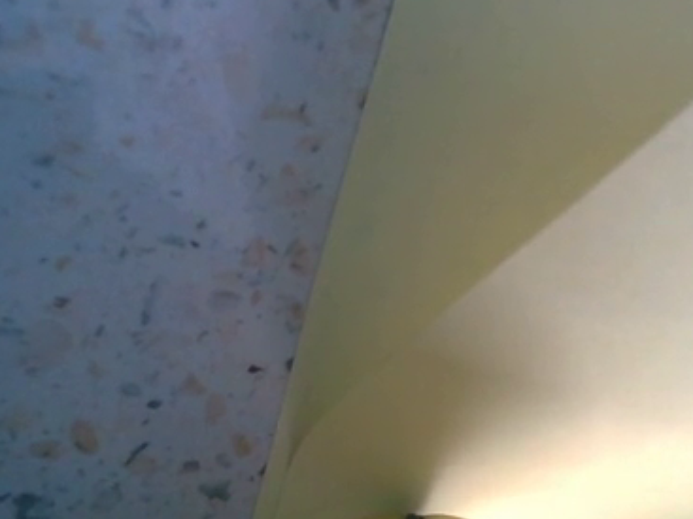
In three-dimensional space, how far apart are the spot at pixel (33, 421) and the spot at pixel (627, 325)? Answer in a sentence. Taking depth into account, the spot at pixel (33, 421) and the spot at pixel (627, 325) are 0.075 metres apart.
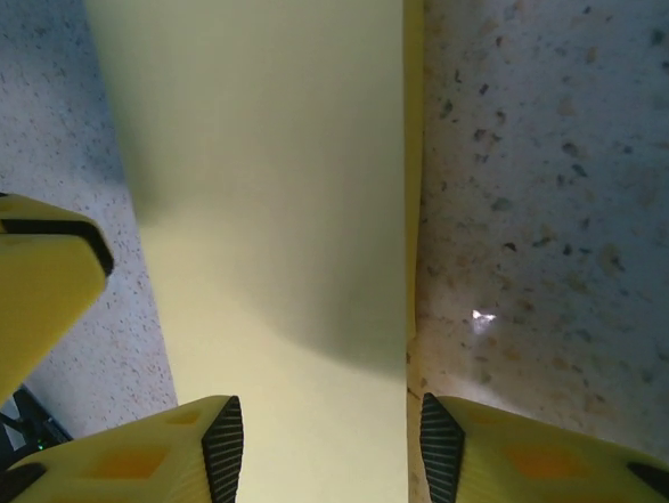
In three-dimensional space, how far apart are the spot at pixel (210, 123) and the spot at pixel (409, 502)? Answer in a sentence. Taking depth into account, the spot at pixel (210, 123) and the spot at pixel (409, 502) are 0.122 metres apart.
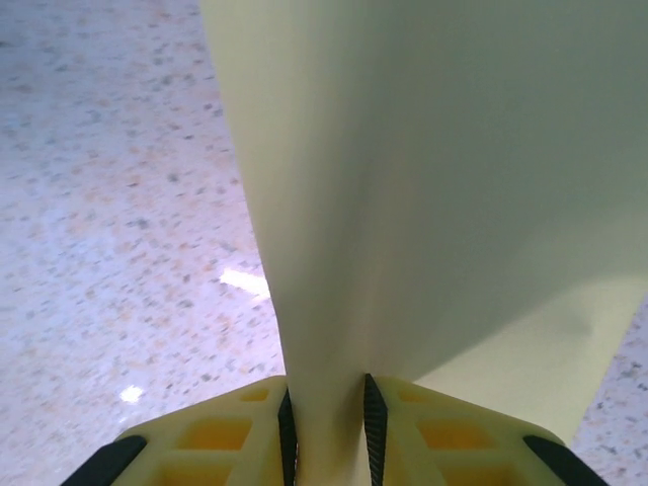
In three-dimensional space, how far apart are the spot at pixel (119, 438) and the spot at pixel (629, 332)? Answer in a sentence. Taking depth into account, the spot at pixel (119, 438) and the spot at pixel (629, 332) are 0.142 metres apart.
